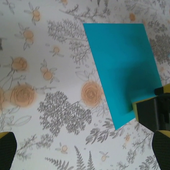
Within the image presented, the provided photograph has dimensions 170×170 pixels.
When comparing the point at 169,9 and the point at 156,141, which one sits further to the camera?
the point at 169,9

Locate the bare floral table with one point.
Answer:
(36,71)

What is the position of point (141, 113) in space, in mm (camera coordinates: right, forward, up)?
(97, 244, -49)

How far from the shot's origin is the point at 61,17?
8.85 inches

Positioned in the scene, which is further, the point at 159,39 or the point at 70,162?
the point at 159,39

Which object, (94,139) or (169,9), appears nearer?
(94,139)

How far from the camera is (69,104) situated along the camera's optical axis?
20.7cm

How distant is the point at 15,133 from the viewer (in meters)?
0.161

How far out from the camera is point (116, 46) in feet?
0.946

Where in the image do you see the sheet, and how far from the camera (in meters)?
(120, 63), 0.287 meters

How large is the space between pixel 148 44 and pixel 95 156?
0.293 metres

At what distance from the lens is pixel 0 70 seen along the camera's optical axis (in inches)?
6.45

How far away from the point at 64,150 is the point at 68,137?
18 mm

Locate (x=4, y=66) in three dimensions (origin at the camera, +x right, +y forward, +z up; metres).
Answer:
(-0.097, 0.167, 0.022)

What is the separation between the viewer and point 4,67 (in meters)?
0.167

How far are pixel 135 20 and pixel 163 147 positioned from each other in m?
0.334

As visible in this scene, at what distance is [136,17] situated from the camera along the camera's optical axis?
34.9 centimetres

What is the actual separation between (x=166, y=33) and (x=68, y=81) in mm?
372

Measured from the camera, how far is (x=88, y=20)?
0.843 feet
